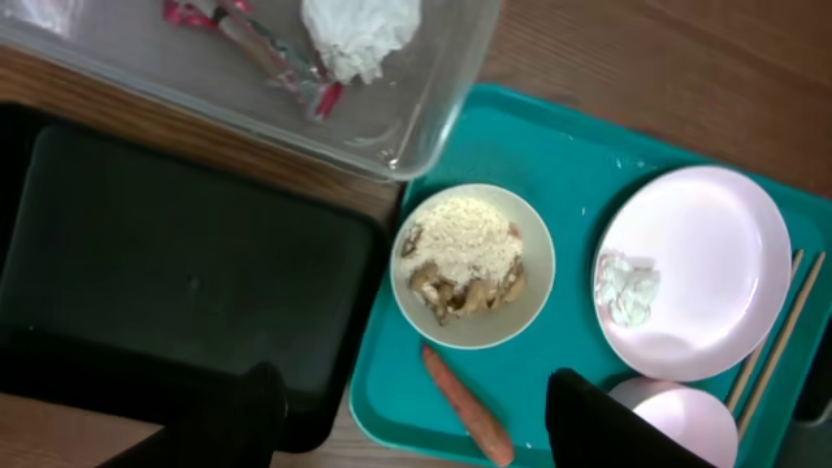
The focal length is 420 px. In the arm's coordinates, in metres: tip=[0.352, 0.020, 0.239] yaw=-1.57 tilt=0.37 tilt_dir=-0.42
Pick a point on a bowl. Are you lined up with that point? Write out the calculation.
Bowl: at (477, 332)
Going straight down, the gripper lands at: (369, 241)
Gap right in the picture ≈ 0.080 m
Gap up in the picture ≈ -0.065 m
Picture right, in the arm's axes = (cos(yaw), sin(yaw)) = (cos(-1.57), sin(-1.57)) = (0.001, -1.000)
Picture up, in the arm's axes = (-sin(yaw), cos(yaw)) = (1.000, 0.001)
Move = gap right * picture right + gap up * picture up = 0.080 * (0.001, -1.000) + (-0.065) * (1.000, 0.001) = (-0.065, -0.080) m
New position = tip + move = (0.352, 0.020) + (-0.065, -0.080) = (0.287, -0.060) m
Length of the move = sqrt((-0.065)^2 + (-0.080)^2) = 0.103 m
Lined up (within 0.02 m)? 0.103 >= 0.02, so no
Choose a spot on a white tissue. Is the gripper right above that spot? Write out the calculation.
White tissue: at (359, 27)
Going straight down, the gripper lands at: (369, 241)
Gap right in the picture ≈ -0.008 m
Gap up in the picture ≈ 0.148 m
Picture right, in the arm's axes = (cos(yaw), sin(yaw)) = (cos(-1.57), sin(-1.57)) = (0.001, -1.000)
Picture up, in the arm's axes = (-sin(yaw), cos(yaw)) = (1.000, 0.001)
Move = gap right * picture right + gap up * picture up = -0.008 * (0.001, -1.000) + 0.148 * (1.000, 0.001) = (0.148, 0.008) m
New position = tip + move = (0.352, 0.020) + (0.148, 0.008) = (0.500, 0.028) m
Length of the move = sqrt(0.148^2 + 0.008^2) = 0.148 m
Lined up (within 0.02 m)? 0.148 >= 0.02, so no
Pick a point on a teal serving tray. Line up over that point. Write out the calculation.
Teal serving tray: at (529, 147)
Going straight down, the gripper lands at: (369, 241)
Gap right in the picture ≈ 0.129 m
Gap up in the picture ≈ 0.076 m
Picture right, in the arm's axes = (cos(yaw), sin(yaw)) = (cos(-1.57), sin(-1.57)) = (0.001, -1.000)
Picture up, in the arm's axes = (-sin(yaw), cos(yaw)) = (1.000, 0.001)
Move = gap right * picture right + gap up * picture up = 0.129 * (0.001, -1.000) + 0.076 * (1.000, 0.001) = (0.076, -0.129) m
New position = tip + move = (0.352, 0.020) + (0.076, -0.129) = (0.428, -0.109) m
Length of the move = sqrt(0.076^2 + (-0.129)^2) = 0.150 m
Lined up already (within 0.02 m)? 0.150 >= 0.02, so no
